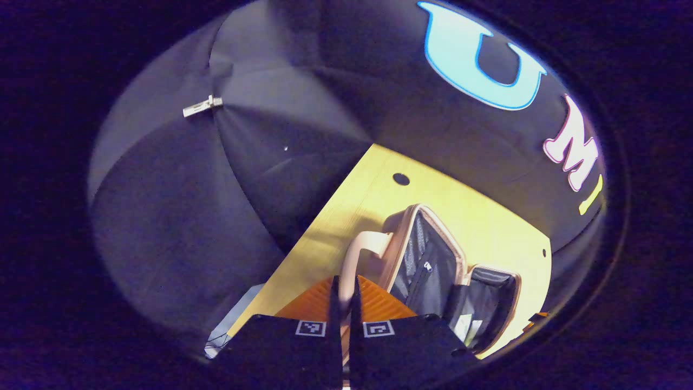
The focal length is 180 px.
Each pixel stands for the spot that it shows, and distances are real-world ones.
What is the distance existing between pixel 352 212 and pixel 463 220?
35.6 cm

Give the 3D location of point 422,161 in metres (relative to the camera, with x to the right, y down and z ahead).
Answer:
(0.266, -0.145, 0.547)

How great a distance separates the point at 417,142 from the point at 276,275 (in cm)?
54.6

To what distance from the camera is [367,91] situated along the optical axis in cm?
37.8

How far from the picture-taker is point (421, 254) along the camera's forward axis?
24.7 centimetres

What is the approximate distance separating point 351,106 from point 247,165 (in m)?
0.363

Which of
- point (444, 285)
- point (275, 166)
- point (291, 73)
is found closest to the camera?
point (444, 285)

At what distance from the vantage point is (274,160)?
483 millimetres

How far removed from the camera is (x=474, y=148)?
37.3cm

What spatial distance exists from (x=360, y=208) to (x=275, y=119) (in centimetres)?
36.1

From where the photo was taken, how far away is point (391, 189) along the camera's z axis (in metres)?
0.492

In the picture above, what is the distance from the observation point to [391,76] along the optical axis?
1.006 feet

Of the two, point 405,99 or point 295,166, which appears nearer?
point 405,99

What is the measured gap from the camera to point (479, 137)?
33.3 cm

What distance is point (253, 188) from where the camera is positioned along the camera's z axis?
472 mm

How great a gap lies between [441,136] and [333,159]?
370mm

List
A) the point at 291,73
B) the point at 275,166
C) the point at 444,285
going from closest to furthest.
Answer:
the point at 444,285, the point at 291,73, the point at 275,166

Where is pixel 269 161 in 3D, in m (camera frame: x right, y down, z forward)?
(-0.228, -0.126, 0.474)

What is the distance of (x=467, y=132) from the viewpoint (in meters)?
0.346

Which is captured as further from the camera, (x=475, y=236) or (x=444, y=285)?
(x=475, y=236)

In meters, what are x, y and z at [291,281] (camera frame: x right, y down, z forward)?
(-0.104, 0.180, 0.283)

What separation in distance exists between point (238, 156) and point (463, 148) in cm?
63.3

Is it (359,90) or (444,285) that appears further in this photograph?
(359,90)
